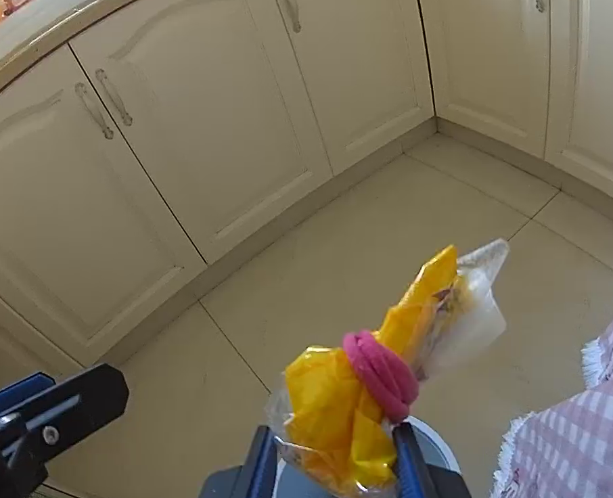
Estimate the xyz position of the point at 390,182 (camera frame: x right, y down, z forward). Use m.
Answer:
(0.249, -0.207, 1.242)

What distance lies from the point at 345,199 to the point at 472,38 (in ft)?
2.00

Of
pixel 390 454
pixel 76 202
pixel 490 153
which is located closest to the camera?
pixel 390 454

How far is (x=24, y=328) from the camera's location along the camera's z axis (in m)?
0.82

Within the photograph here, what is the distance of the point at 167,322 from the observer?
1.08 metres

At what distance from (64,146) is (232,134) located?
0.38m

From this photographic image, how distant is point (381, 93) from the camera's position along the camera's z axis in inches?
44.96

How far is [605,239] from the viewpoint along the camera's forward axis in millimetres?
886

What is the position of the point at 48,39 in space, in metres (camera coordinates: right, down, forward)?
(-0.471, -0.414, 0.592)

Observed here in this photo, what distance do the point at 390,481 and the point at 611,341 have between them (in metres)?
0.38

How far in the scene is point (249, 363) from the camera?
938 millimetres

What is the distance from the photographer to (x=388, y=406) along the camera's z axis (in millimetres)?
106

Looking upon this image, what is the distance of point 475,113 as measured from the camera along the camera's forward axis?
3.803ft

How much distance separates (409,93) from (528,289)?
0.69 meters

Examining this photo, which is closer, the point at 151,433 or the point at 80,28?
the point at 80,28

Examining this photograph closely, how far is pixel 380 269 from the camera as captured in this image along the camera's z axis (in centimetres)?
101.8

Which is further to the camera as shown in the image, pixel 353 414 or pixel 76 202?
pixel 76 202
